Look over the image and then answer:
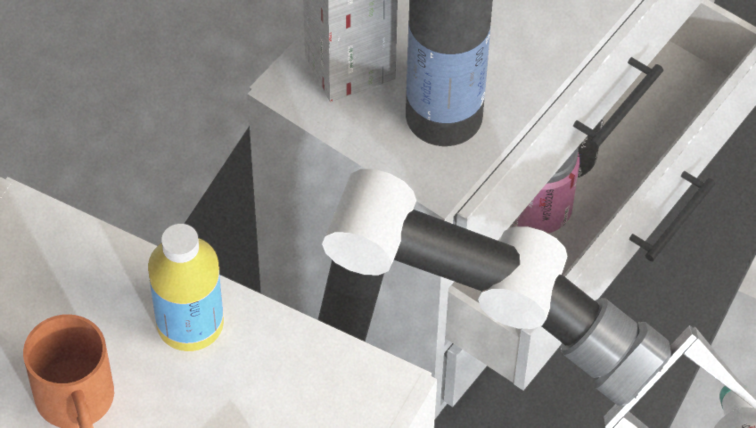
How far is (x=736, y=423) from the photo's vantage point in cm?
208.5

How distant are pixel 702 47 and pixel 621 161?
174 mm

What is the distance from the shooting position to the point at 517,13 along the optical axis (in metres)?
2.283

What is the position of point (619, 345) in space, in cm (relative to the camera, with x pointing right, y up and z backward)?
(21.6, -11.8, -202.5)

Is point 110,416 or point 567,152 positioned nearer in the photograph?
point 110,416

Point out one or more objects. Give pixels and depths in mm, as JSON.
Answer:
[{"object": "bottle", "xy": [185, 290], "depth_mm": 1888}]

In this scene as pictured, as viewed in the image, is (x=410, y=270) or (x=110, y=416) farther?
(x=410, y=270)

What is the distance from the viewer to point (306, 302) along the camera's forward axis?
98.12 inches

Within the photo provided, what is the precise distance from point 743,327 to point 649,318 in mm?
1037

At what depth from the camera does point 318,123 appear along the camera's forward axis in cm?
220.8

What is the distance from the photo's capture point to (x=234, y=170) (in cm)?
268.4

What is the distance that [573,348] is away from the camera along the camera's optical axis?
2030 mm

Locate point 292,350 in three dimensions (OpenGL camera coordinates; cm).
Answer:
(-7.4, -11.9, -197.3)

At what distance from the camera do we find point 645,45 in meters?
2.366

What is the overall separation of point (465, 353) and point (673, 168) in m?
0.297

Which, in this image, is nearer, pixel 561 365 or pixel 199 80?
pixel 561 365

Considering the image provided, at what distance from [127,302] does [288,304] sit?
1.783 ft

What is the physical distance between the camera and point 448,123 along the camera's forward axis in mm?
2162
